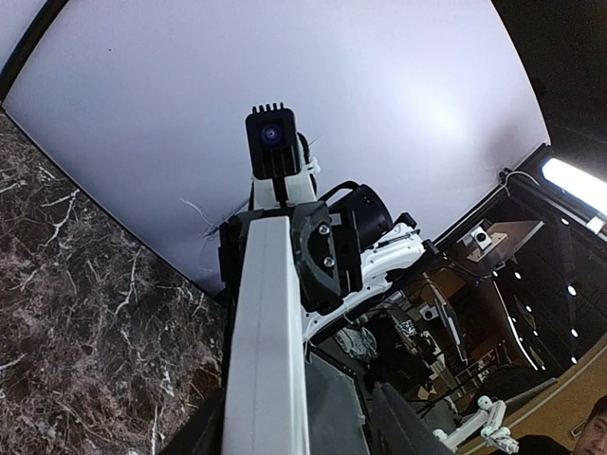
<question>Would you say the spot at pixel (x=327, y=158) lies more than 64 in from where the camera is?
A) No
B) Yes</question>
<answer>A</answer>
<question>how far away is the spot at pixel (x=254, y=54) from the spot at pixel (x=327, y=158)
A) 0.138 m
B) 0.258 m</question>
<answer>B</answer>
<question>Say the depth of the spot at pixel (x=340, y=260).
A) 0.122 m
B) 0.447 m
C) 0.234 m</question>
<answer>C</answer>
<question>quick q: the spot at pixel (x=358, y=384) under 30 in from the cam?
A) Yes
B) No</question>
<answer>B</answer>
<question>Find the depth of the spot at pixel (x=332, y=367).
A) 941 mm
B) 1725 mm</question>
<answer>A</answer>
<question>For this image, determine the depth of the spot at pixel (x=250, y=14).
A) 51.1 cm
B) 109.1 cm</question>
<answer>A</answer>
